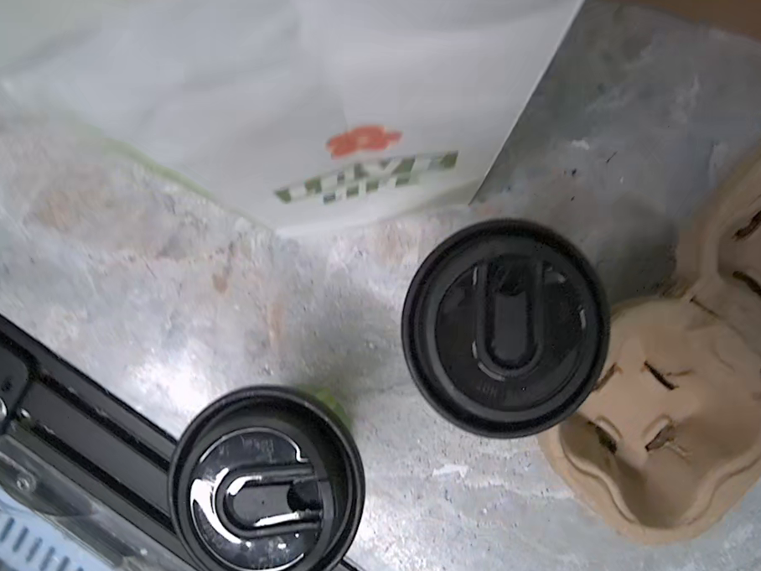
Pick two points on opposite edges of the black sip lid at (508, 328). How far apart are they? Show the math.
True size ≈ 8.4 cm
Endpoints: (401, 328), (608, 328)
Size in pixels = 608 − 401 = 207 px
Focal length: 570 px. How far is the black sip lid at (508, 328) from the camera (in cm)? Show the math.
Depth = focal length × true size / size in pixels = 570 × 8.4 / 207 = 23.1 cm
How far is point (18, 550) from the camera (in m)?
0.374
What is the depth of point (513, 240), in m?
0.226
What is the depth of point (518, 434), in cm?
24.5
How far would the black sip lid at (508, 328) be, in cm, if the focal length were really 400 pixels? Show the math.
Depth = focal length × true size / size in pixels = 400 × 8.4 / 207 = 16.2 cm
